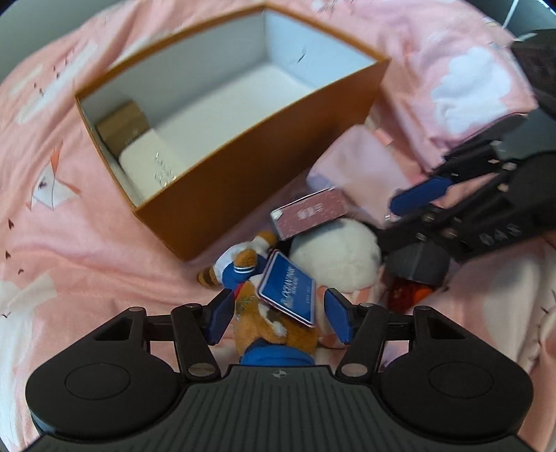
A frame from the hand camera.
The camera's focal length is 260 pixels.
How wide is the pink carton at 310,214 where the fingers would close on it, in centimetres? Approx. 2.4 cm
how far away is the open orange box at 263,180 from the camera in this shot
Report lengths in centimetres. Approx. 23.4 cm
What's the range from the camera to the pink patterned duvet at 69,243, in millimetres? Approx. 221 mm
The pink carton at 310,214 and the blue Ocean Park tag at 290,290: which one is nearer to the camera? The blue Ocean Park tag
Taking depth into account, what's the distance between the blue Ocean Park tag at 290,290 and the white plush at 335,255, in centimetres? Approx. 6.2 cm
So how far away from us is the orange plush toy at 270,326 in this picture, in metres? Approx. 0.129 m
